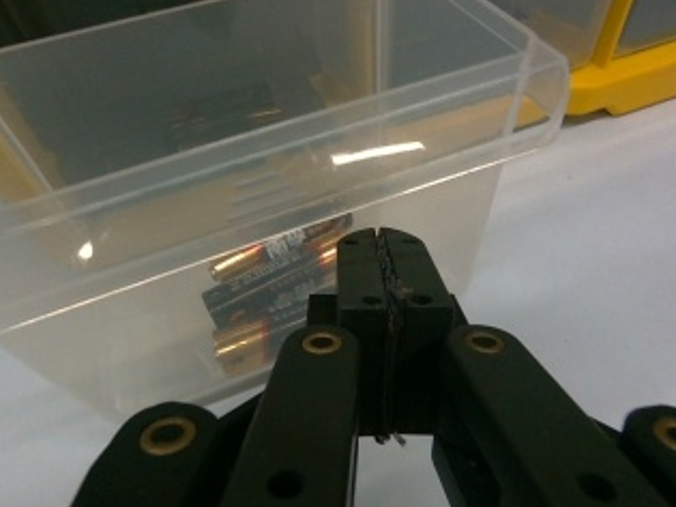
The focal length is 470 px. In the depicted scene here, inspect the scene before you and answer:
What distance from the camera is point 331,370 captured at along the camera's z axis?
0.064 meters

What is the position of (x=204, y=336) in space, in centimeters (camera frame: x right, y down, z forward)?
(-3.2, 2.0, 11.3)

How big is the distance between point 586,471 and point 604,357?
125 millimetres

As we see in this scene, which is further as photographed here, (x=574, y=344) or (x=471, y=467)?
(x=574, y=344)

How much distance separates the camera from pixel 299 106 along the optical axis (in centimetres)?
18.4

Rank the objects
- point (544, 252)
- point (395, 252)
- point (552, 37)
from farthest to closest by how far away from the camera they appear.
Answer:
point (552, 37)
point (544, 252)
point (395, 252)

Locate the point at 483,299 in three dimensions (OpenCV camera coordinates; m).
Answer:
(0.054, 0.017, 0.173)

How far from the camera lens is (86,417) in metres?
0.153

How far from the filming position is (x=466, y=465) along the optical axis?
68 mm

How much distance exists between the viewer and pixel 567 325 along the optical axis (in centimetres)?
16.3

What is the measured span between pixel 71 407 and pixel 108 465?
0.127 m

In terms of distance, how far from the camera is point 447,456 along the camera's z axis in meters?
0.073

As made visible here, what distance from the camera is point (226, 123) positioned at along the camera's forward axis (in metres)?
0.176

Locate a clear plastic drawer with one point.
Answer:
(200, 125)

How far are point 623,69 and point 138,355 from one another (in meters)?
0.241

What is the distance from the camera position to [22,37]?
0.138 meters

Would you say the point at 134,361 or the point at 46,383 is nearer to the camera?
the point at 134,361
